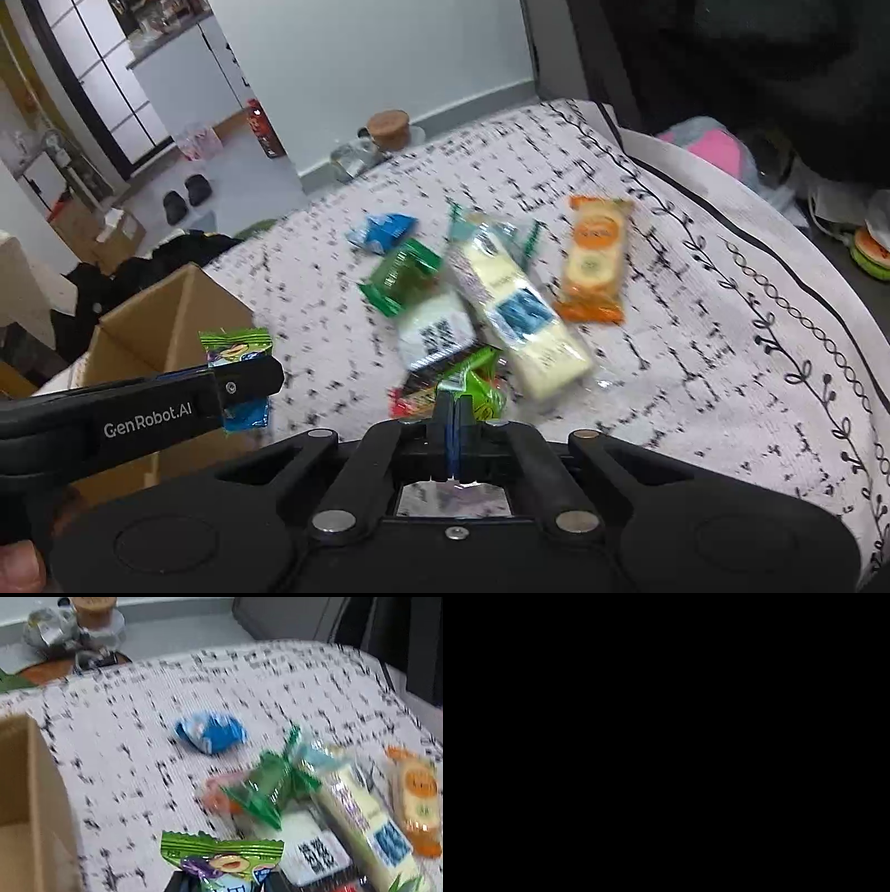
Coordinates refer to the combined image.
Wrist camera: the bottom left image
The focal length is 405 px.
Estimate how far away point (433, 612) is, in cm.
37.1
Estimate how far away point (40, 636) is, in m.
1.041
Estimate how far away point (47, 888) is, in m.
0.156
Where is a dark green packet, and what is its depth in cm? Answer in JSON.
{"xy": [264, 791], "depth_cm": 27.2}
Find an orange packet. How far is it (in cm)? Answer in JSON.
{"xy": [418, 803], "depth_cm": 31.3}
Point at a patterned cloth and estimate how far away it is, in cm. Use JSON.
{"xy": [134, 727], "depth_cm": 34.8}
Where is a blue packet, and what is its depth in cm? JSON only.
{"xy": [209, 732], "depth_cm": 33.2}
